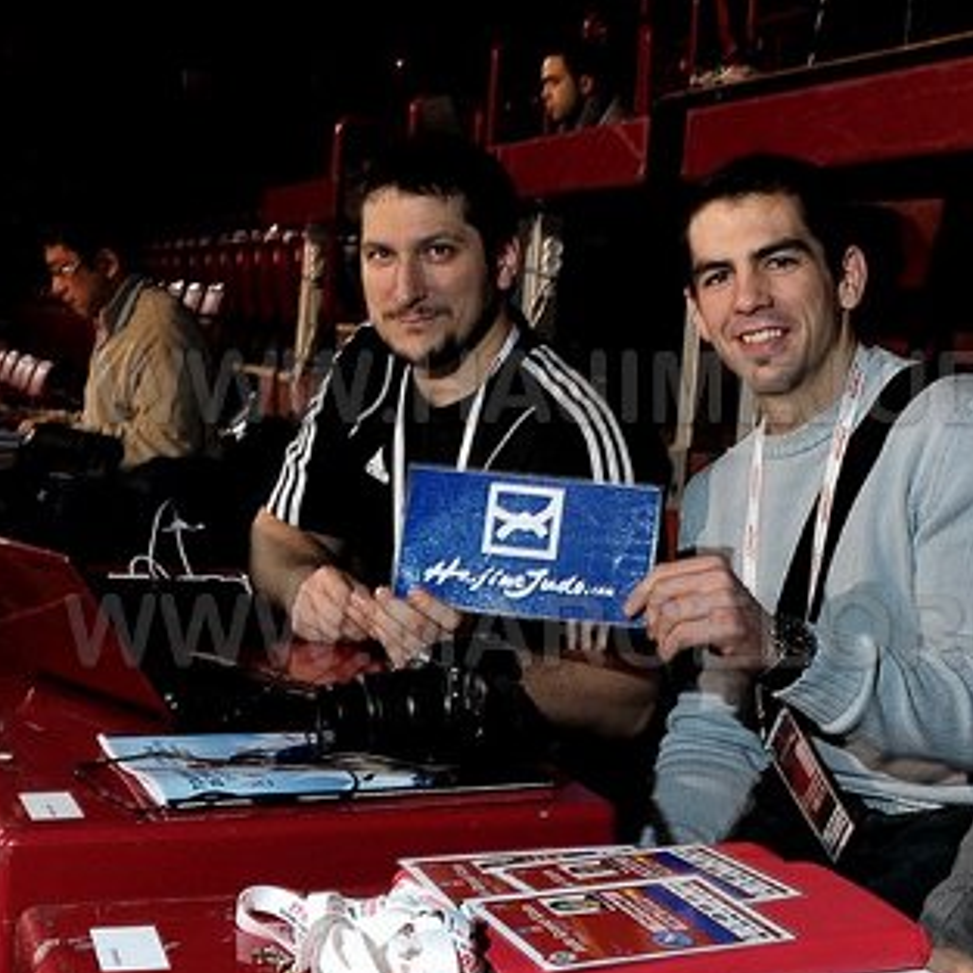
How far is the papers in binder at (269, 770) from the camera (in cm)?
125.1
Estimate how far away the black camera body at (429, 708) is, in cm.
127.7
